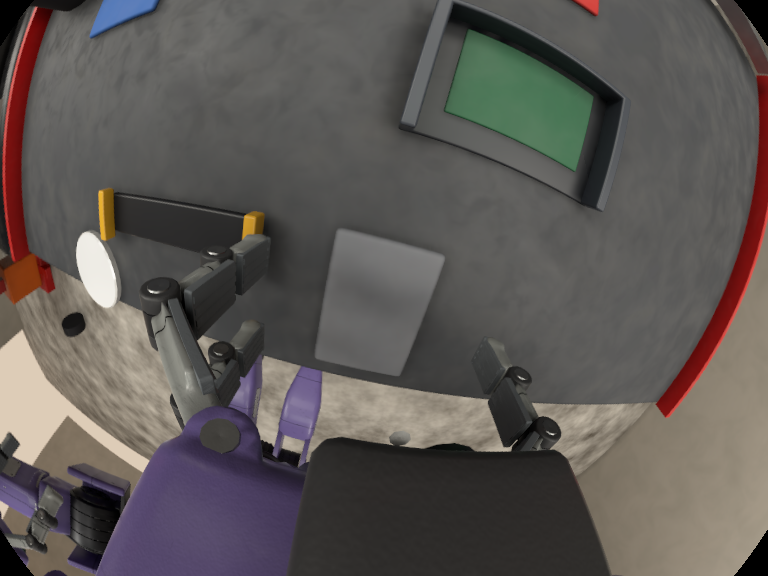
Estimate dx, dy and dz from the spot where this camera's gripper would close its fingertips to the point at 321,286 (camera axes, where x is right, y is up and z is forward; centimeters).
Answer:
(-4.3, 2.3, 5.6)

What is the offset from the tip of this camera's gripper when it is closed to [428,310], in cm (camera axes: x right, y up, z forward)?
(4.1, 0.4, 6.4)

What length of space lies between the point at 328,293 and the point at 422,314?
73 mm

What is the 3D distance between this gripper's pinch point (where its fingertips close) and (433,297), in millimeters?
75

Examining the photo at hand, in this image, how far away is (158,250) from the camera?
0.636 feet

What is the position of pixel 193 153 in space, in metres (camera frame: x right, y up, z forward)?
(-0.149, 0.105, 0.160)

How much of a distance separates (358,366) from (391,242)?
0.373ft

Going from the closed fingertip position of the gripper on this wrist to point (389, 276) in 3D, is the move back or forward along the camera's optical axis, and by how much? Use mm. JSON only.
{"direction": "forward", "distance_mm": 43}

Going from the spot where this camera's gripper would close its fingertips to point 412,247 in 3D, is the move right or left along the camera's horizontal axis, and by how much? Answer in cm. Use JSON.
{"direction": "right", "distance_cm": 2.5}

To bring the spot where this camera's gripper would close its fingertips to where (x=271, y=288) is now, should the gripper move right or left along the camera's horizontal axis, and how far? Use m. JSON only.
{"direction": "left", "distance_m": 0.086}

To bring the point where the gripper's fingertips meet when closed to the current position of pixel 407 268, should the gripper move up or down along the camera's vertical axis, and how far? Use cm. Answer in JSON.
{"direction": "up", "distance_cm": 3.5}

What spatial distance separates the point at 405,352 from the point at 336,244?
10.6 cm

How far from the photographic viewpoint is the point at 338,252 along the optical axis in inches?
7.40

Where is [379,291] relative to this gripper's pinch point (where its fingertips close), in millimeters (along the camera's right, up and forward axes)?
(2, 19, 48)

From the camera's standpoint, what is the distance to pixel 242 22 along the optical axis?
115 millimetres

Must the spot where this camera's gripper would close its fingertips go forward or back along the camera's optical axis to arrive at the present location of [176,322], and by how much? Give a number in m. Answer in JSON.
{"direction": "back", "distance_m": 0.095}

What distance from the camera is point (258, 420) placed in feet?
5.589

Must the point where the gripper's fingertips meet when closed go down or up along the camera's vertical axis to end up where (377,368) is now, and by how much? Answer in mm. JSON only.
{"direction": "down", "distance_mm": 49}

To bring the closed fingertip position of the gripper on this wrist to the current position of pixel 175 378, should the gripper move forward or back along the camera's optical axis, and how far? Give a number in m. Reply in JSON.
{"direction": "back", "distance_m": 0.104}

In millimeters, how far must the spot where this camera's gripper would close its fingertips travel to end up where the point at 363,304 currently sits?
55
